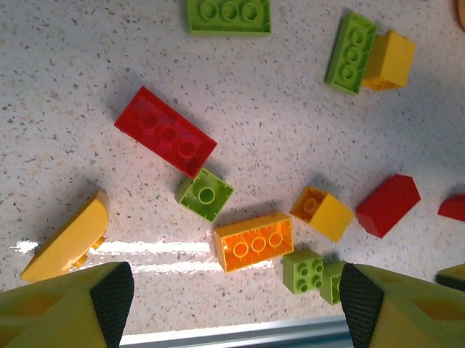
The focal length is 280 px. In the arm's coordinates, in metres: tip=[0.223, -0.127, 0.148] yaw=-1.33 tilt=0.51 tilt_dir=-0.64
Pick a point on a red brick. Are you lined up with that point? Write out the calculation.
Red brick: at (166, 140)
Spot straight below the gripper: (167, 192)
Gap right in the picture ≈ -0.003 m
Gap up in the picture ≈ 0.041 m
Picture right, in the arm's axes = (cos(yaw), sin(yaw)) = (cos(-1.33), sin(-1.33)) = (0.238, -0.971)
Picture up, in the arm's axes = (-sin(yaw), cos(yaw)) = (0.971, 0.238)
Move = gap right × picture right + gap up × picture up = -0.003 × (0.238, -0.971) + 0.041 × (0.971, 0.238) = (0.039, 0.013) m
New position = tip + move = (0.223, -0.127) + (0.039, 0.013) = (0.262, -0.114) m
Length of the move = √(0.039² + 0.013²) = 0.041 m
Lined up (within 0.02 m)? 0.041 ≥ 0.02, so no
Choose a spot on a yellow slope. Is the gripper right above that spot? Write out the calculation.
Yellow slope: at (69, 239)
Spot straight below the gripper: (167, 192)
Gap right in the picture ≈ -0.065 m
Gap up in the picture ≈ -0.018 m
Picture right, in the arm's axes = (cos(yaw), sin(yaw)) = (cos(-1.33), sin(-1.33)) = (0.238, -0.971)
Picture up, in the arm's axes = (-sin(yaw), cos(yaw)) = (0.971, 0.238)
Move = gap right × picture right + gap up × picture up = -0.065 × (0.238, -0.971) + (-0.018) × (0.971, 0.238) = (-0.033, 0.059) m
New position = tip + move = (0.223, -0.127) + (-0.033, 0.059) = (0.190, -0.068) m
Length of the move = √((-0.033)² + 0.059²) = 0.068 m
Lined up (within 0.02 m)? 0.068 ≥ 0.02, so no
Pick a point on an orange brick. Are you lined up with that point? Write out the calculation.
Orange brick: at (254, 241)
Spot straight below the gripper: (167, 192)
Gap right in the picture ≈ 0.068 m
Gap up in the picture ≈ -0.046 m
Picture right, in the arm's axes = (cos(yaw), sin(yaw)) = (cos(-1.33), sin(-1.33)) = (0.238, -0.971)
Picture up, in the arm's axes = (-sin(yaw), cos(yaw)) = (0.971, 0.238)
Move = gap right × picture right + gap up × picture up = 0.068 × (0.238, -0.971) + (-0.046) × (0.971, 0.238) = (-0.028, -0.077) m
New position = tip + move = (0.223, -0.127) + (-0.028, -0.077) = (0.195, -0.204) m
Length of the move = √((-0.028)² + (-0.077)²) = 0.082 m
Lined up (within 0.02 m)? 0.082 ≥ 0.02, so no
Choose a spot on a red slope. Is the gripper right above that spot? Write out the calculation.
Red slope: at (388, 205)
Spot straight below the gripper: (167, 192)
Gap right in the picture ≈ 0.211 m
Gap up in the picture ≈ -0.027 m
Picture right, in the arm's axes = (cos(yaw), sin(yaw)) = (cos(-1.33), sin(-1.33)) = (0.238, -0.971)
Picture up, in the arm's axes = (-sin(yaw), cos(yaw)) = (0.971, 0.238)
Move = gap right × picture right + gap up × picture up = 0.211 × (0.238, -0.971) + (-0.027) × (0.971, 0.238) = (0.024, -0.211) m
New position = tip + move = (0.223, -0.127) + (0.024, -0.211) = (0.247, -0.338) m
Length of the move = √(0.024² + (-0.211)²) = 0.212 m
Lined up (within 0.02 m)? 0.212 ≥ 0.02, so no
